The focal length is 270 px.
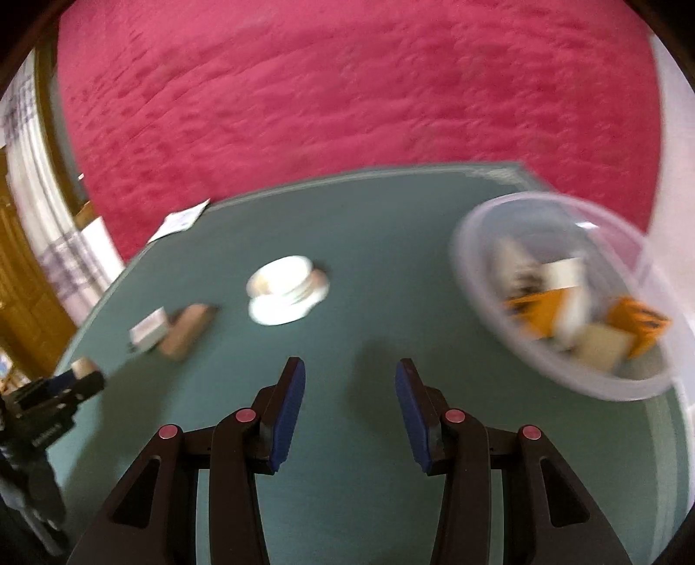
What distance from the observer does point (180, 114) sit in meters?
0.393

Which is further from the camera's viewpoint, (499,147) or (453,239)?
(499,147)

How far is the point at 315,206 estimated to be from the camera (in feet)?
1.180

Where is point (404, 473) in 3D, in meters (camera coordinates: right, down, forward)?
(0.028, 0.091, 0.112)

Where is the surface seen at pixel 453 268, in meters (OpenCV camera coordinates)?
(0.089, -0.022, 0.213)

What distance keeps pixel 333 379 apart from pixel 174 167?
61.2 cm

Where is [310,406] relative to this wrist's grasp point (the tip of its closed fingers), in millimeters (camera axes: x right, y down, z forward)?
(-24, 32, 24)

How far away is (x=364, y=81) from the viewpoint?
34.3cm

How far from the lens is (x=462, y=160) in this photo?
1.339ft

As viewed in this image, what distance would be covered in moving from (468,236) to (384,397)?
5.15 inches

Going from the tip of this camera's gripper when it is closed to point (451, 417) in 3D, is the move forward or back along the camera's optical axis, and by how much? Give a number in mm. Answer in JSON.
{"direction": "back", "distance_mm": 55}

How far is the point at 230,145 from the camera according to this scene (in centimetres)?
44.2

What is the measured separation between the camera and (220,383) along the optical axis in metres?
0.177

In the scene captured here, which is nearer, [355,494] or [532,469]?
[532,469]

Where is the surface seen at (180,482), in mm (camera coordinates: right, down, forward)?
(-45, 51, 48)

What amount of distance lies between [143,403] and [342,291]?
20.9 cm

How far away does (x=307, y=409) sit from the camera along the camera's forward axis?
0.152m

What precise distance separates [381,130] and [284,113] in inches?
7.00

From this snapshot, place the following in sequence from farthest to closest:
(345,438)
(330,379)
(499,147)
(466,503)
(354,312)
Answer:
1. (499,147)
2. (354,312)
3. (330,379)
4. (345,438)
5. (466,503)

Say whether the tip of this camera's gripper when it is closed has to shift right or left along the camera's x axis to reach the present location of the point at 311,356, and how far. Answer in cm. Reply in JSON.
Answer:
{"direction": "left", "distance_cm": 2.6}

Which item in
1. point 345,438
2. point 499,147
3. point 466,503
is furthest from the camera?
point 499,147

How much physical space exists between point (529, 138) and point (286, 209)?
1.488 ft

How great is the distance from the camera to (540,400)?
0.118 meters

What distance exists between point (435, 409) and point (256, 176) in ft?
1.745

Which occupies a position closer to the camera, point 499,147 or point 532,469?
point 532,469

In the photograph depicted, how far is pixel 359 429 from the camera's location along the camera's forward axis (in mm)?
136

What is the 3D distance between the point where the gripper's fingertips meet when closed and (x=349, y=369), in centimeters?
4.0
